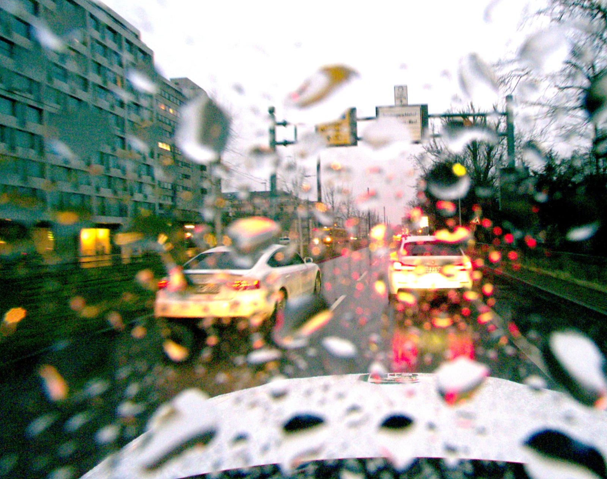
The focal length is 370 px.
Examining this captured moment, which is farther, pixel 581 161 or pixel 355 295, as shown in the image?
pixel 581 161

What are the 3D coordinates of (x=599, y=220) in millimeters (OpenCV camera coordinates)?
(9082, -577, 9647)

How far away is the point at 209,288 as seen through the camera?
5278 mm

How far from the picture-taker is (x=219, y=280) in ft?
17.3

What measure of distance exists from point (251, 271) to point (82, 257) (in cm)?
5348

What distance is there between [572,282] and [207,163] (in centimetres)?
1179

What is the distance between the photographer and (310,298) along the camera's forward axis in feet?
27.7

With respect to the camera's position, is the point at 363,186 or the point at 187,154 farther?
the point at 363,186

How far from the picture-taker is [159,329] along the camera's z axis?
528 cm

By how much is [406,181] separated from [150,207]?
176 ft

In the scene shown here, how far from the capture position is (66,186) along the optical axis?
48.5m

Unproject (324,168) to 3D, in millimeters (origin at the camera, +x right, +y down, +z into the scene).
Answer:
(1084, -3227, 17012)

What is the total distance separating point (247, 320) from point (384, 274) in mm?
2990

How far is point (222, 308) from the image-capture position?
17.0 feet

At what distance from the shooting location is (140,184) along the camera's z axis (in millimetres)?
60238

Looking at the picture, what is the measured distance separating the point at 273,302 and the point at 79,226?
5294 cm

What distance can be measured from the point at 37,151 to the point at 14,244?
979 centimetres

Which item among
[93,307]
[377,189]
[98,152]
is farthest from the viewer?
[98,152]

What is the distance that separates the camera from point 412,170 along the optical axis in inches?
633

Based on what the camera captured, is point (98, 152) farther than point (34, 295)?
Yes

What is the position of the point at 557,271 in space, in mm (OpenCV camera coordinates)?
(7351, 927, 9377)

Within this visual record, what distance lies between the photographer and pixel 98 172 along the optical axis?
52498mm

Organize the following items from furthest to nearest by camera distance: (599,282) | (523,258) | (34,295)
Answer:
(523,258)
(34,295)
(599,282)
